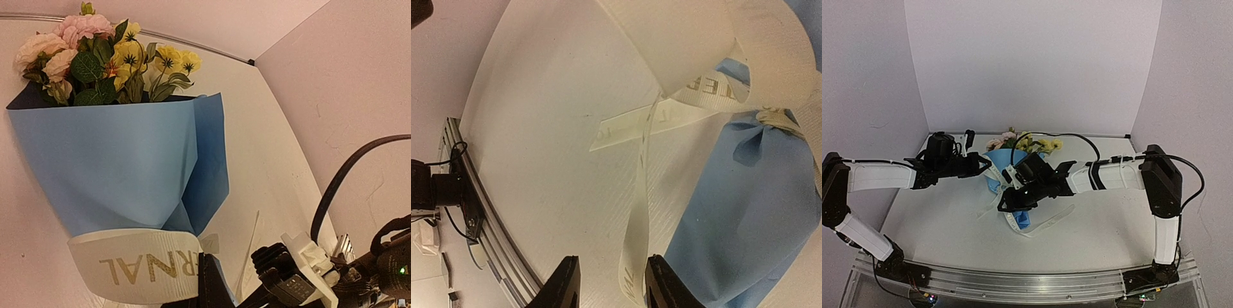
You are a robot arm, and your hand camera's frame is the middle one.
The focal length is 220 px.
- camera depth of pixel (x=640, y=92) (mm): 180
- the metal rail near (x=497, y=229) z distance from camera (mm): 293
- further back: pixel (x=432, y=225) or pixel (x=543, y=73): pixel (x=432, y=225)
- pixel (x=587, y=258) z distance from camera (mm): 204
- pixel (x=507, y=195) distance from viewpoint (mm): 291
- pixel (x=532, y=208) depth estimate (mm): 255
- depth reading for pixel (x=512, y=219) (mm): 283
